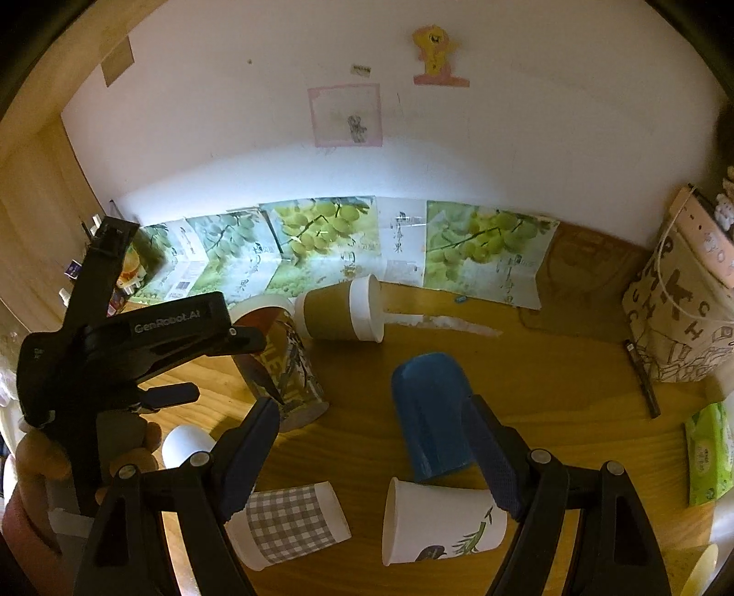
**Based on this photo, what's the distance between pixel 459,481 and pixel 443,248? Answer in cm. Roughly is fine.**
Somewhere around 26 centimetres.

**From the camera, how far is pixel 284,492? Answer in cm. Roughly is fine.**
Somewhere near 18 centimetres.

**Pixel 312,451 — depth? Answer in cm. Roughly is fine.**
About 24 centimetres.

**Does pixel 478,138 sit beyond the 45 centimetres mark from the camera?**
No

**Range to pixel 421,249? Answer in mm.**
Around 346 millimetres.

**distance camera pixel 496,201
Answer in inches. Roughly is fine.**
About 10 inches from the camera.

